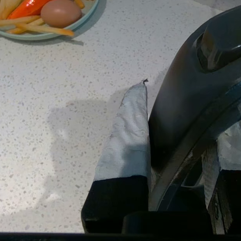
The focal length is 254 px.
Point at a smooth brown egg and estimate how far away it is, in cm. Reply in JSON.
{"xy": [61, 13], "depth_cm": 37.4}
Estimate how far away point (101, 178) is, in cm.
8.1
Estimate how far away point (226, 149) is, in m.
0.091
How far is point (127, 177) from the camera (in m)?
0.081
